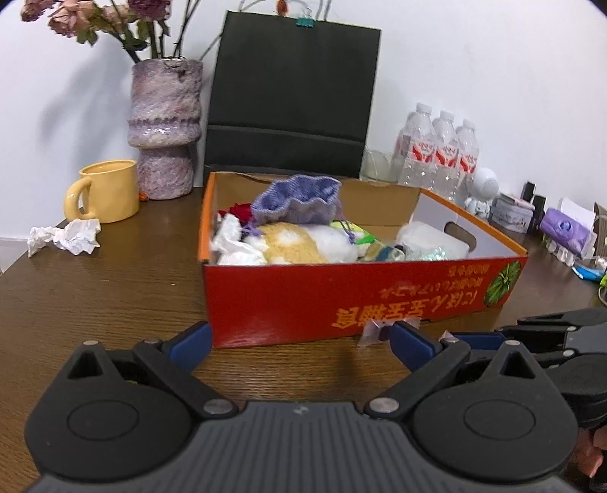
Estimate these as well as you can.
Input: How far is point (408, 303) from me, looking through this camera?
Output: 21.1 centimeters
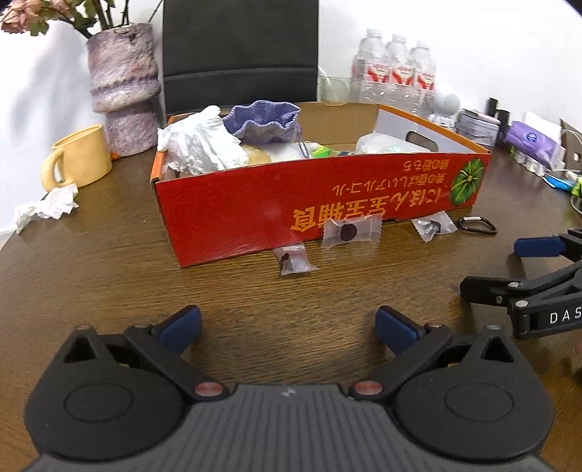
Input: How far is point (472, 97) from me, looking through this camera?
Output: 55.4 centimeters
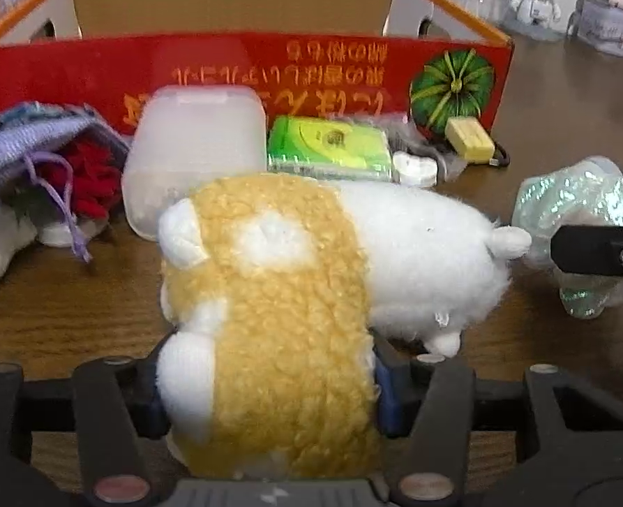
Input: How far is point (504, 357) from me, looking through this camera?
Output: 19.9 centimeters
